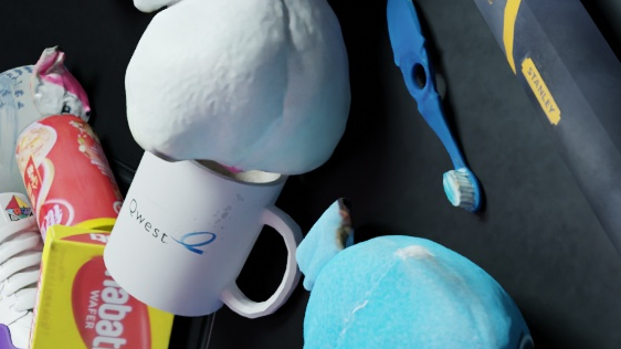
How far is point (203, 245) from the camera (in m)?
0.57
